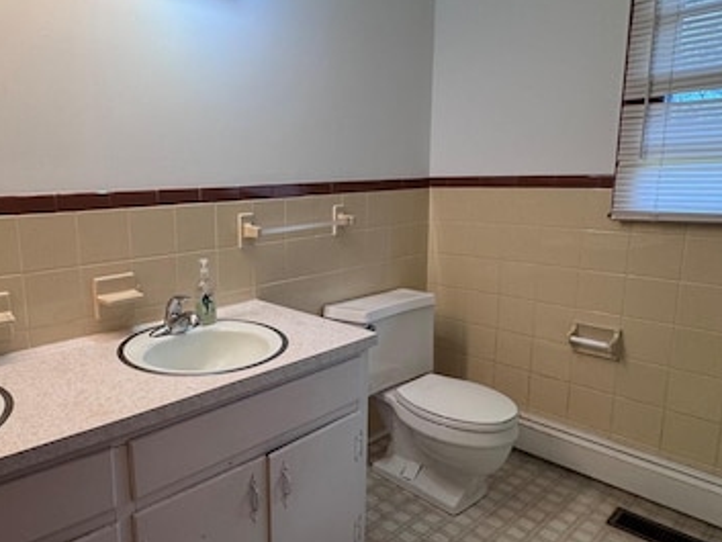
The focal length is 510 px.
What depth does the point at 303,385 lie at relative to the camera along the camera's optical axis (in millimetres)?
1307

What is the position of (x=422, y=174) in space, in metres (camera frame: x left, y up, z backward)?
(-0.25, 0.45, -2.49)

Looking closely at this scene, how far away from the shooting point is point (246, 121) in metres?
1.66

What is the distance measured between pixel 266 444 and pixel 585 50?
1.84 m

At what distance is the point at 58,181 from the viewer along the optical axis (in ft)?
3.98

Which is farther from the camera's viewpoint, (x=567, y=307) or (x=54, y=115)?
(x=567, y=307)

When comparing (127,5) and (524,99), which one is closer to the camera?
(127,5)

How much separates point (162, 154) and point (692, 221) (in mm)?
1754

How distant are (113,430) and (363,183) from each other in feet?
4.92

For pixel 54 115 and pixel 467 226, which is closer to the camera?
pixel 54 115

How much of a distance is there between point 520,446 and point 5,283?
218 centimetres

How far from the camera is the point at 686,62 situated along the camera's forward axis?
1966 mm

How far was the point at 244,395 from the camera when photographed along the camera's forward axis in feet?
3.76

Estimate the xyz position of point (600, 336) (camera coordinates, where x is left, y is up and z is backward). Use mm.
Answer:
(-870, -249, -2225)

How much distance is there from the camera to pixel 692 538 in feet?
6.60

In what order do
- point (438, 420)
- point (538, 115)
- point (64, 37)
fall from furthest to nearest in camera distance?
point (538, 115)
point (438, 420)
point (64, 37)

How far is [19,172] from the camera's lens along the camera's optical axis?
114 centimetres

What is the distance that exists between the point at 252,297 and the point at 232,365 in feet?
1.15

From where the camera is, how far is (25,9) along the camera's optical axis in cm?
111

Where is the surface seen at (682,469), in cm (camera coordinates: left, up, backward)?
(-109, -70, -214)

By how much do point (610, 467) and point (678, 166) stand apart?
45.1 inches

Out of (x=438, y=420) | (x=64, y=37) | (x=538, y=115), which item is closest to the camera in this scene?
(x=64, y=37)

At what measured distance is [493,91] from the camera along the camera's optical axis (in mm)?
2319
